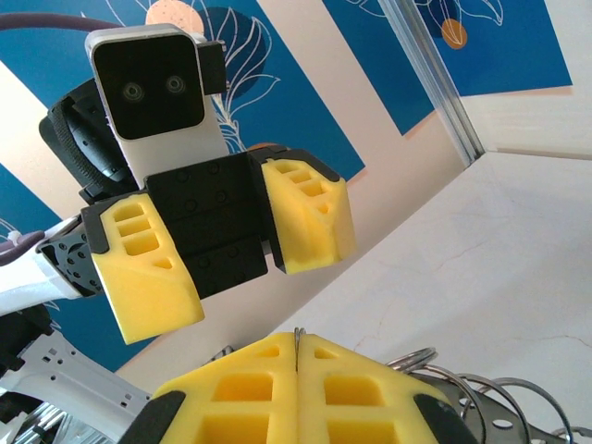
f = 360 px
[request] I'd like the distance from the camera to pixel 141,295.
[reply] 4.4 inches
[request] what depth is pixel 384,213 at
[reply] 33.3 inches
[request] Check which of pixel 45,55 and pixel 302,343 is farther from the camera.
[reply] pixel 45,55
[request] Determine whether pixel 340,102 or pixel 112,214 is closer to the camera.
[reply] pixel 112,214
[request] So how far away from us is pixel 527,122 in this picture?
[reply] 26.6 inches
